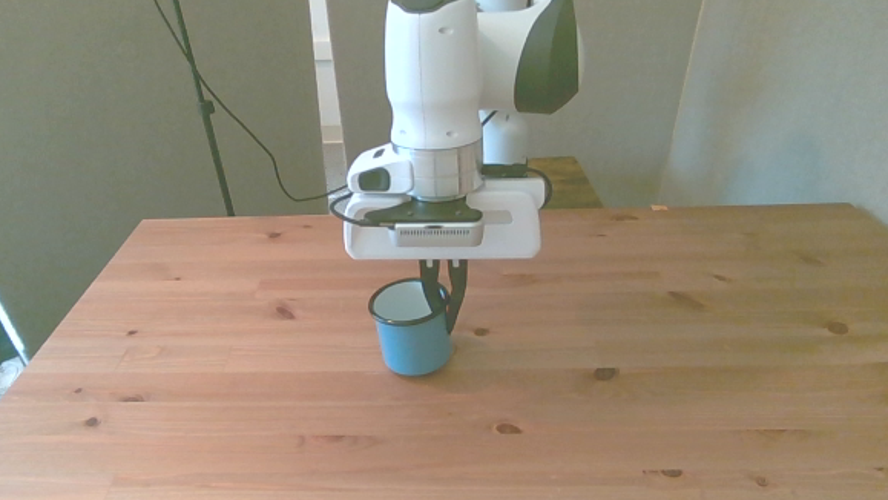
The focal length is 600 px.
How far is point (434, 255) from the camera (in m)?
0.605
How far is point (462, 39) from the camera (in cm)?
49.1
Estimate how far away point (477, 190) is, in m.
0.566
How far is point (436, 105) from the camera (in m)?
0.508
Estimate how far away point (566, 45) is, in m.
0.540
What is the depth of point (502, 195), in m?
0.564
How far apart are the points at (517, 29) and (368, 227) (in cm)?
23.3
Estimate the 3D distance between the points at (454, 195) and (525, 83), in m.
0.123
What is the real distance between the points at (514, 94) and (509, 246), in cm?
14.6
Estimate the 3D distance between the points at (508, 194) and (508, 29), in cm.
15.1
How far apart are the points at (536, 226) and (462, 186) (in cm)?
8.6
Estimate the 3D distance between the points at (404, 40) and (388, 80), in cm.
4.0
